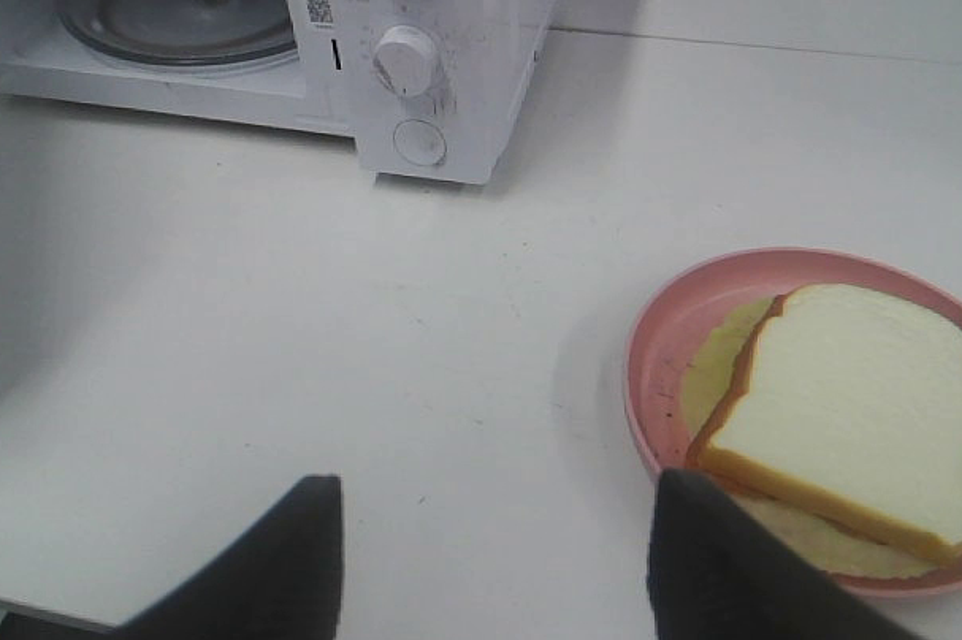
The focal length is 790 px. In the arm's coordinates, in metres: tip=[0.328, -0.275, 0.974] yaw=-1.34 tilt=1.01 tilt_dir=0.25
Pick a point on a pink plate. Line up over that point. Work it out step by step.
Pink plate: pixel (664, 371)
Spot straight below the gripper: below the picture
Error right in the picture ≈ 0.097 m
Error up in the picture ≈ 0.197 m
Picture right, in the arm's axes = (cos(yaw), sin(yaw)) = (cos(-1.34), sin(-1.34)) = (0.229, -0.973)
Picture up, in the arm's axes = (-sin(yaw), cos(yaw)) = (0.973, 0.229)
Move = error right × picture right + error up × picture up = 0.097 × (0.229, -0.973) + 0.197 × (0.973, 0.229) = (0.214, -0.049) m
New position = tip + move = (0.328, -0.275) + (0.214, -0.049) = (0.542, -0.324) m
Distance to move = √(0.214² + (-0.049)²) = 0.220 m
Already lined up (within 0.02 m)? 0.220 ≥ 0.02, so no
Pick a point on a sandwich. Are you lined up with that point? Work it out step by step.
Sandwich: pixel (853, 412)
Spot straight below the gripper: below the picture
Error right in the picture ≈ 0.167 m
Error up in the picture ≈ 0.141 m
Picture right, in the arm's axes = (cos(yaw), sin(yaw)) = (cos(-1.34), sin(-1.34)) = (0.229, -0.973)
Picture up, in the arm's axes = (-sin(yaw), cos(yaw)) = (0.973, 0.229)
Move = error right × picture right + error up × picture up = 0.167 × (0.229, -0.973) + 0.141 × (0.973, 0.229) = (0.175, -0.130) m
New position = tip + move = (0.328, -0.275) + (0.175, -0.130) = (0.503, -0.405) m
Distance to move = √(0.175² + (-0.130)²) = 0.218 m
Lined up (within 0.02 m)? 0.218 ≥ 0.02, so no
